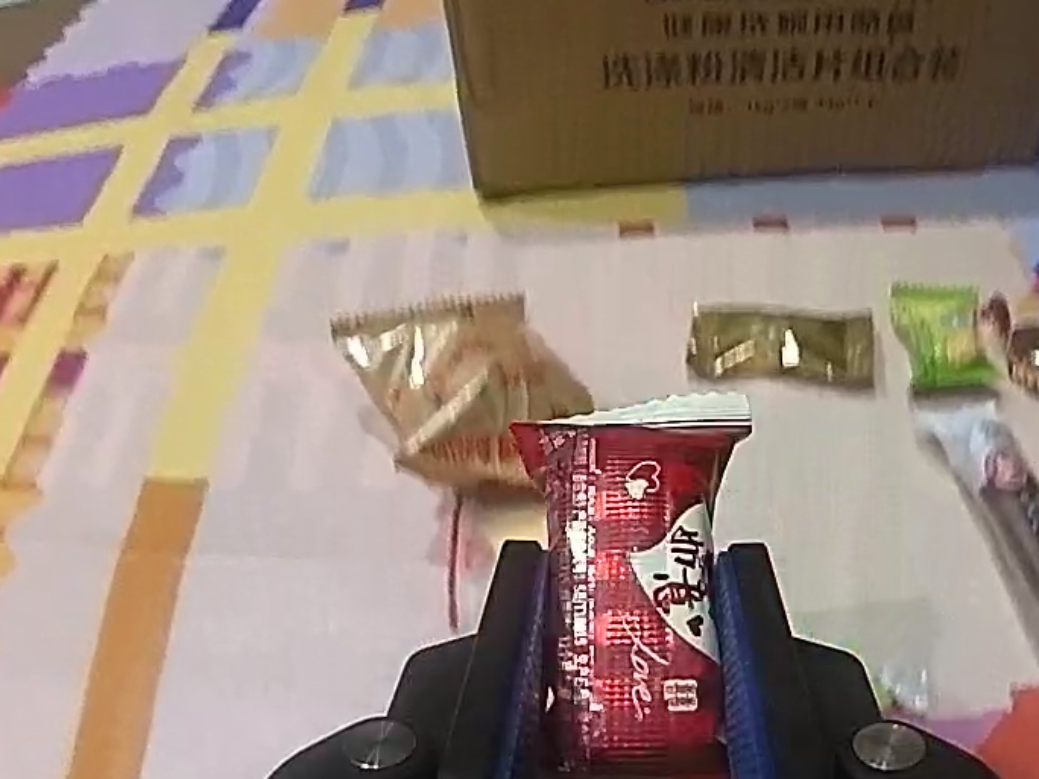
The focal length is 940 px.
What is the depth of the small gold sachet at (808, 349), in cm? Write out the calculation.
Real size ≈ 6.0 cm
Endpoints: (687, 342), (875, 353)
Size in the image = √((875 - 687)² + (353 - 342)²) = 188 px
Distance from the camera = focal length × real size / size in the image = 940 × 6.0 / 188 = 30.0 cm
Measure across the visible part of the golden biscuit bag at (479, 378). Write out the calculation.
Real size ≈ 5.1 cm
Endpoints: (387, 428), (544, 345)
Size in the image = √((544 - 387)² + (428 - 345)²) = 178 px
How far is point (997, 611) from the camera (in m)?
0.231
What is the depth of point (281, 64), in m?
0.456
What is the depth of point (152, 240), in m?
0.355
